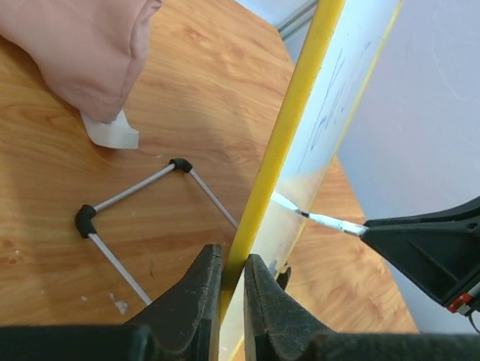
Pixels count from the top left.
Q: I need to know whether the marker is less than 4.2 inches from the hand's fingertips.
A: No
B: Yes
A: A
